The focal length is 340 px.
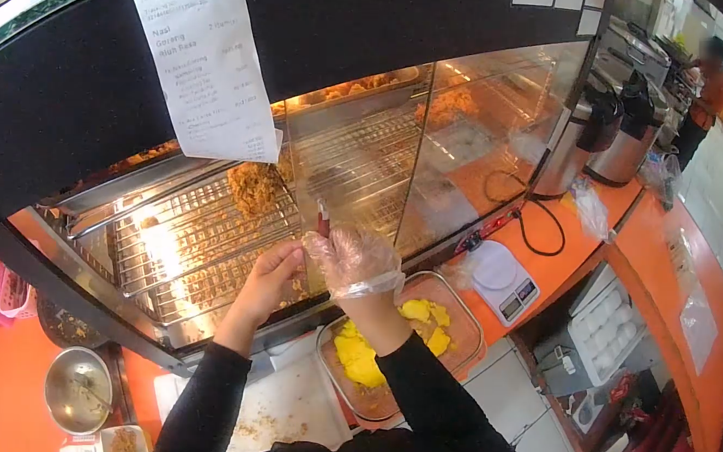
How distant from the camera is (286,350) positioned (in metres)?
0.604

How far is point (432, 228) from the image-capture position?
676 mm

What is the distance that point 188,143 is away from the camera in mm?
160

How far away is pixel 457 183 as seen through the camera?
0.800 m

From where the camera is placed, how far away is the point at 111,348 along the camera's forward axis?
569mm

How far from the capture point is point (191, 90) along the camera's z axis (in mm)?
138

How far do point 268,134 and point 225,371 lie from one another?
31.6 cm

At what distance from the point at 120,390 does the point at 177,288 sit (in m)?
0.288

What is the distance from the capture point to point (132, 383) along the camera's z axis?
524 millimetres

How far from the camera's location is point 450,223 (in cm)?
68.9

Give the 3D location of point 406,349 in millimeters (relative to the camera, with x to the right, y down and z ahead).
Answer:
(60, 152, 395)

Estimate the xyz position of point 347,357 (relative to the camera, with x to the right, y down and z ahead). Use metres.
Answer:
(-0.018, 0.246, 0.598)

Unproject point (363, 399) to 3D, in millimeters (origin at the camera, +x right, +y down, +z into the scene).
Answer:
(18, 330, 580)

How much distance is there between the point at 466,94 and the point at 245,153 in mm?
538

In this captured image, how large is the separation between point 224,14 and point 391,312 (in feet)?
1.076

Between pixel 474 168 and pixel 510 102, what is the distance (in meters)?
0.187

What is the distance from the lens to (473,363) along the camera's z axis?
0.637 metres
